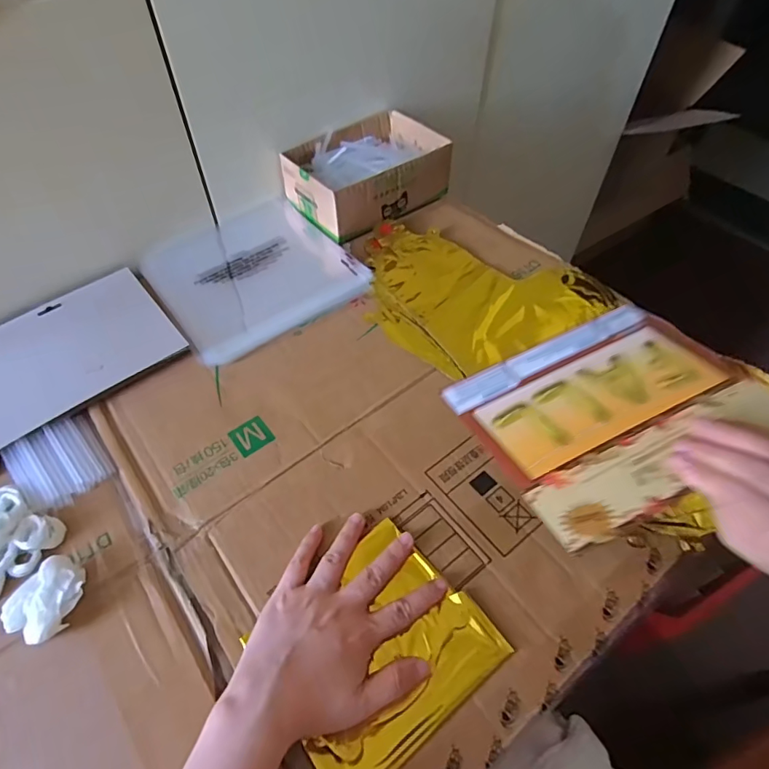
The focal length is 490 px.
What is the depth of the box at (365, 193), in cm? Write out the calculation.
Opposite edges: (298, 210), (450, 139)
True size ≈ 21.8 cm
Size in pixels = √((450 − 298)² + (210 − 139)²) = 168 px
Distance from the camera = focal length × true size / size in pixels = 490 × 21.8 / 168 = 63.6 cm
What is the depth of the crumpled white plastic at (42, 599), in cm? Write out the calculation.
Opposite edges: (77, 561), (8, 633)
True size ≈ 7.2 cm
Size in pixels = √((77 − 8)² + (633 − 561)²) = 100 px
Distance from the camera = focal length × true size / size in pixels = 490 × 7.2 / 100 = 35.3 cm
